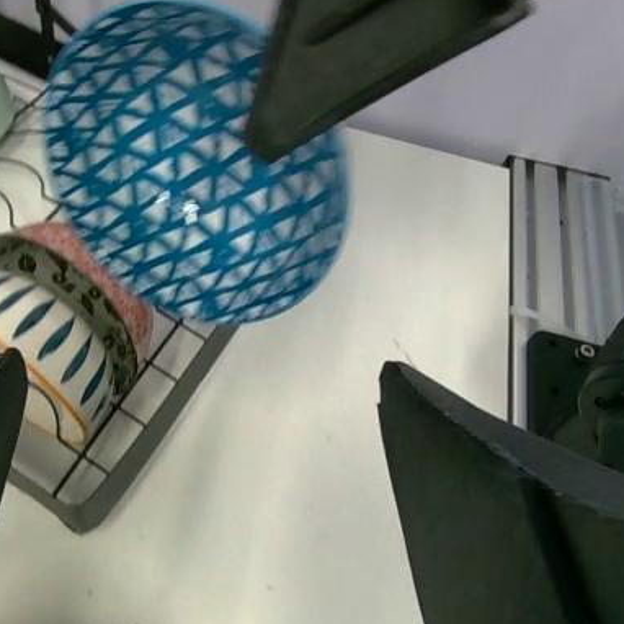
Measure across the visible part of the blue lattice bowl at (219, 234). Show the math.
Physical span: about 11.3 cm
Opposite edges: (89, 23), (295, 302)
Span in pixels = sqrt((295 - 89)^2 + (302 - 23)^2) = 347 px
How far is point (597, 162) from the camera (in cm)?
56.4
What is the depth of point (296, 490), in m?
0.398
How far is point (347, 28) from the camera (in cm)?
16.7
